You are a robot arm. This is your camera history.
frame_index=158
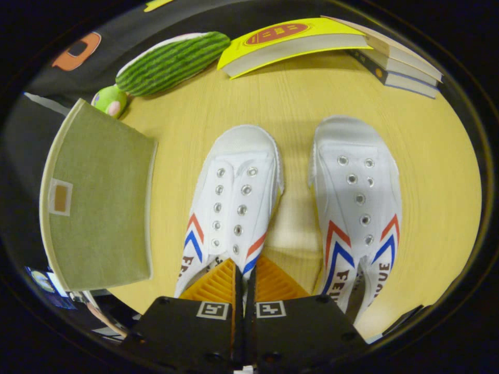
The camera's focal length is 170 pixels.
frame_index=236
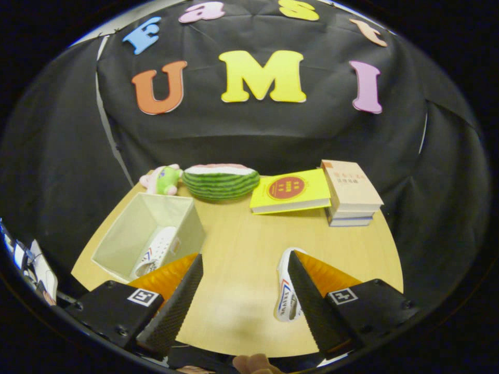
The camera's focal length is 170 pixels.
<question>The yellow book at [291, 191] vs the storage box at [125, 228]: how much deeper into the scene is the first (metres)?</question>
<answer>0.185 meters</answer>
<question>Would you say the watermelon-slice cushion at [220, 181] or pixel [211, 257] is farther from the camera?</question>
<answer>the watermelon-slice cushion at [220, 181]</answer>
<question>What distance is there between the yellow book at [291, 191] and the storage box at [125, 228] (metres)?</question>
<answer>0.537 meters</answer>
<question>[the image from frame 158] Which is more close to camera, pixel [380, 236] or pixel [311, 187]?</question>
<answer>pixel [380, 236]</answer>
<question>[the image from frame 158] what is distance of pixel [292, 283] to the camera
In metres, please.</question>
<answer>0.085 meters</answer>
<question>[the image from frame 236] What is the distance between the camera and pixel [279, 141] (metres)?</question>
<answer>0.710 meters</answer>
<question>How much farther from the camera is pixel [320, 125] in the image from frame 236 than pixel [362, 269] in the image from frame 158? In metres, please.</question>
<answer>0.546 meters</answer>
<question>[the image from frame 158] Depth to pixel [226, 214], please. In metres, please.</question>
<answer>0.137 meters</answer>
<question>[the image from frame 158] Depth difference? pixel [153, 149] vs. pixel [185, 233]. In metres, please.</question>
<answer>0.051 meters</answer>
